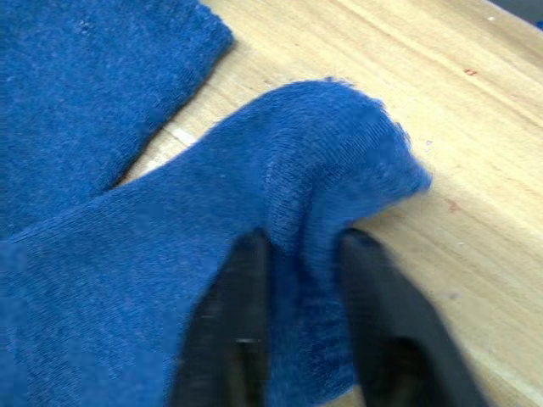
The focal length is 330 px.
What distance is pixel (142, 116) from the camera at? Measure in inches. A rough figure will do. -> 4 in
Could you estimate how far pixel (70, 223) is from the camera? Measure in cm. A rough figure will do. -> 10 cm
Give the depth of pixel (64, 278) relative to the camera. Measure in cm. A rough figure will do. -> 10 cm
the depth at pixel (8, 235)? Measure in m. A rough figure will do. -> 0.10 m
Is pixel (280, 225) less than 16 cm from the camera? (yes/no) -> Yes
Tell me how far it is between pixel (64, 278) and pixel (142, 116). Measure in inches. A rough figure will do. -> 2 in
